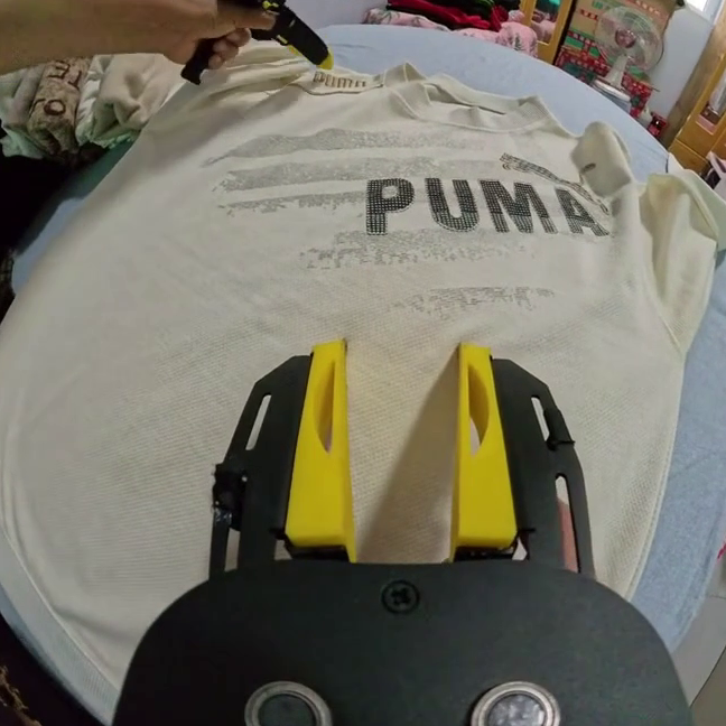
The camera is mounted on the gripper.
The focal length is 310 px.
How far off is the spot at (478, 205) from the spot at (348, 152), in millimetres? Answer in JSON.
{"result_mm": 142}
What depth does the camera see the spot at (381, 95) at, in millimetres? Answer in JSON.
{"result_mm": 326}
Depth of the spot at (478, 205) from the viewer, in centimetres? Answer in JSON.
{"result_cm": 23.4}
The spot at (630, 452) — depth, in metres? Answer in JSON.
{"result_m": 0.148}
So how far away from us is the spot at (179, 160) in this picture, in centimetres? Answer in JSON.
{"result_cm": 30.0}
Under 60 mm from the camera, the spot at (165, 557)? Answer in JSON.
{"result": false}
